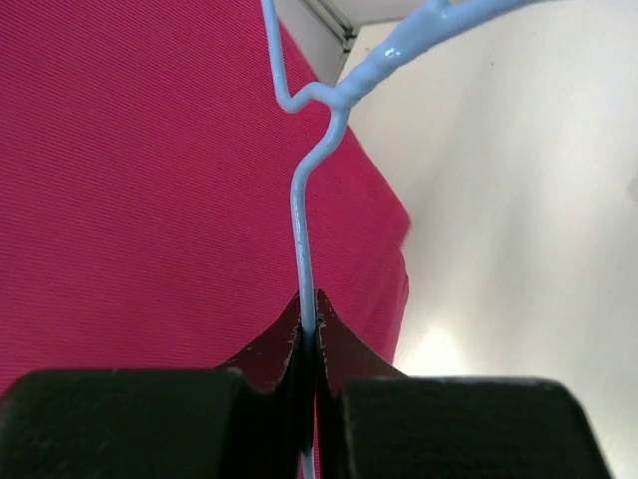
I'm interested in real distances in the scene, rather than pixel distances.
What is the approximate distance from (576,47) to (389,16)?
0.320m

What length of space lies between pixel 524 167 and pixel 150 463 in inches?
18.83

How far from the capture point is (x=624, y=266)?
0.347 m

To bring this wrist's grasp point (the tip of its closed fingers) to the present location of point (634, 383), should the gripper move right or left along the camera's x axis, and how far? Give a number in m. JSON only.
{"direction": "right", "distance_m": 0.265}

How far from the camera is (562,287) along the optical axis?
0.373 metres

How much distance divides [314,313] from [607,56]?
0.477 meters

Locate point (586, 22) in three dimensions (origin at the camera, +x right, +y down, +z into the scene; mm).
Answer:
(301, -248, 434)

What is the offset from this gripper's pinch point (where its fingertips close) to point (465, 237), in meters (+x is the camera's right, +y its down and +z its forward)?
(0.172, -0.027, 0.301)

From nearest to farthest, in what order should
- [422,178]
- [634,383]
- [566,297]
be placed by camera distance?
[634,383]
[566,297]
[422,178]

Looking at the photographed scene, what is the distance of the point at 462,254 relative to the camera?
1.464 feet

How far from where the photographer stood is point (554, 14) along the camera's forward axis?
461 mm

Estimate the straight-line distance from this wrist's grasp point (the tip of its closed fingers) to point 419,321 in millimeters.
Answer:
336

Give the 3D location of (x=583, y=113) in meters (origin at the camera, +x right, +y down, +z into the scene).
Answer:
(0.280, -0.137, 0.407)

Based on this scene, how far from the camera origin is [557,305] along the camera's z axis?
0.371 metres

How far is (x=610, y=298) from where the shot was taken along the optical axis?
34.6cm

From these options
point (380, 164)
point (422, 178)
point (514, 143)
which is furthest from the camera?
point (380, 164)

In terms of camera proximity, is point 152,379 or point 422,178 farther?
point 422,178

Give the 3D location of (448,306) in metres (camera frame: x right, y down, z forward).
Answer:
(0.145, 0.072, 0.438)

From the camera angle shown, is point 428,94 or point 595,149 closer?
point 595,149

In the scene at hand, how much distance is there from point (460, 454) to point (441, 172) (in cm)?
49.9

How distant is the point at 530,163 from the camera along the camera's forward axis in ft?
1.401

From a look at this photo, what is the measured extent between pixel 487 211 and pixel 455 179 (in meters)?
0.062

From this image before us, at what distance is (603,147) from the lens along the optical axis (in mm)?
386

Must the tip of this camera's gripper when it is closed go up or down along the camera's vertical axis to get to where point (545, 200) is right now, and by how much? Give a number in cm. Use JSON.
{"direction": "up", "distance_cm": 6.5}

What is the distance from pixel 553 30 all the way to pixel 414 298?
358 millimetres

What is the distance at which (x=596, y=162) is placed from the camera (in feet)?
1.265

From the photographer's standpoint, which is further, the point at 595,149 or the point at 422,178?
the point at 422,178
